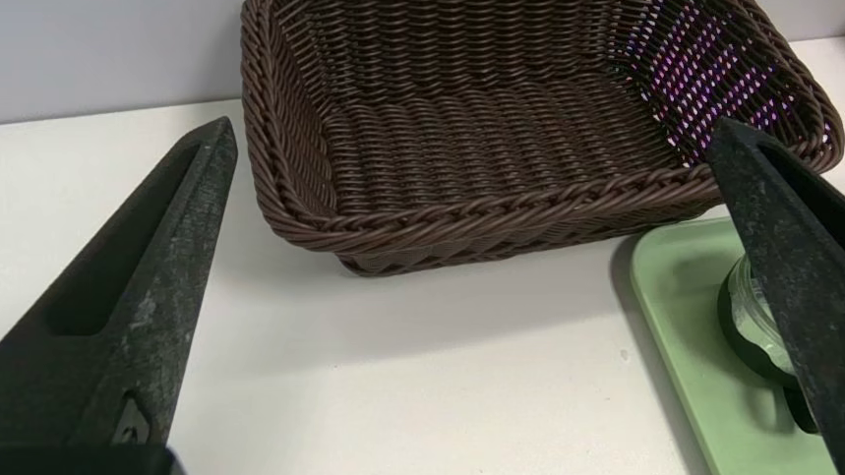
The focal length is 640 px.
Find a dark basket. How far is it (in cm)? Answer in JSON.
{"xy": [519, 109], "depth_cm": 44.6}
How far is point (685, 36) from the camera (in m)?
0.419
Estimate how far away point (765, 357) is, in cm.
31.2
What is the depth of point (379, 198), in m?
0.396
